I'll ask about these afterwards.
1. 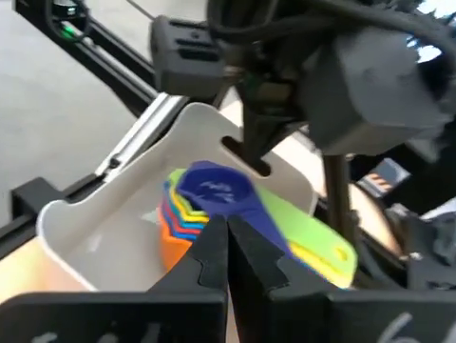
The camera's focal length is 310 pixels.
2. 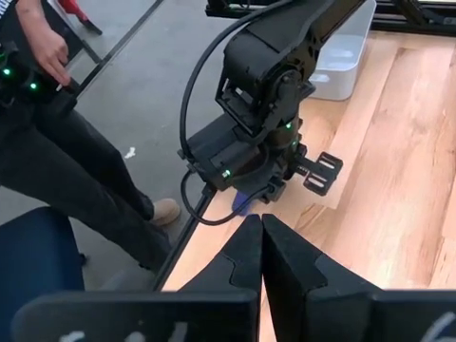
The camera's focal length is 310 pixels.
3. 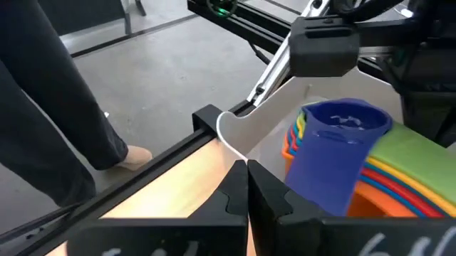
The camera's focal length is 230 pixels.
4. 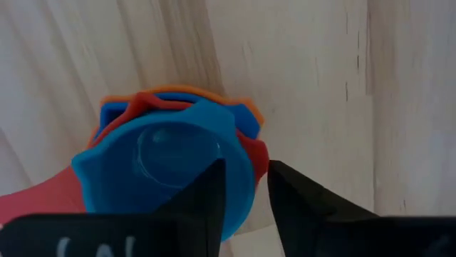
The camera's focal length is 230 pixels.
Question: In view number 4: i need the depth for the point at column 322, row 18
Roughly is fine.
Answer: 16 cm

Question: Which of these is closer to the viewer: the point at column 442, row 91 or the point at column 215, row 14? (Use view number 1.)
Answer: the point at column 442, row 91

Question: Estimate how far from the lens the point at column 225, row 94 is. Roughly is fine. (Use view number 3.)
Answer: 151 cm

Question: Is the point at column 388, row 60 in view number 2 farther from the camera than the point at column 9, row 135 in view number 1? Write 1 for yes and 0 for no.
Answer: 0

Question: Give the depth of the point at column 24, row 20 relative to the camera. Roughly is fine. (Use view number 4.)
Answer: 13 cm

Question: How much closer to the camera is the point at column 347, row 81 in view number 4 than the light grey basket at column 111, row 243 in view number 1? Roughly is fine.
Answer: 6 cm

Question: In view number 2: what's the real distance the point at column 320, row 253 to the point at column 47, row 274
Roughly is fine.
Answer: 101 cm

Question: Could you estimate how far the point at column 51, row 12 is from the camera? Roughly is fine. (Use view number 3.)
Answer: 175 cm

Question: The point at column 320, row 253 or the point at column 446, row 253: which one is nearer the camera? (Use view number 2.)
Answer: the point at column 320, row 253

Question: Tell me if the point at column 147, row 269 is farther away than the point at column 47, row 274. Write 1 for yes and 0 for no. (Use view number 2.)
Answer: 1

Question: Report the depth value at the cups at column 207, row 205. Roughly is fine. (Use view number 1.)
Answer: 21 cm

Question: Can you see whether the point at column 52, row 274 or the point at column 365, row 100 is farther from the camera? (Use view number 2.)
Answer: the point at column 52, row 274

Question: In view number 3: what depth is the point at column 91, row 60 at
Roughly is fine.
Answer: 175 cm

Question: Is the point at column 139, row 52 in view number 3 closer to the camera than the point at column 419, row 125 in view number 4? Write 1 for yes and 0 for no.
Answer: 0

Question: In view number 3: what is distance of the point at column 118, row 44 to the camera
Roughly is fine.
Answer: 191 cm

